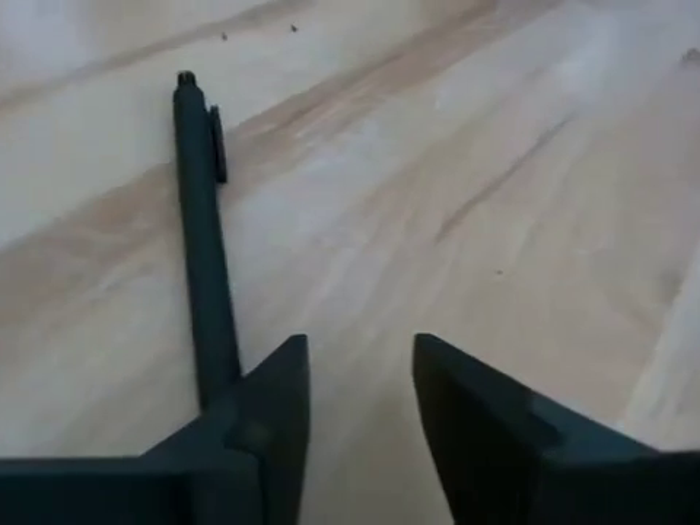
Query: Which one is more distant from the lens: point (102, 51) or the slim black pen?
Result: point (102, 51)
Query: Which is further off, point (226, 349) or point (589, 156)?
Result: point (589, 156)
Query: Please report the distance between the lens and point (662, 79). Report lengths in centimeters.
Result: 18
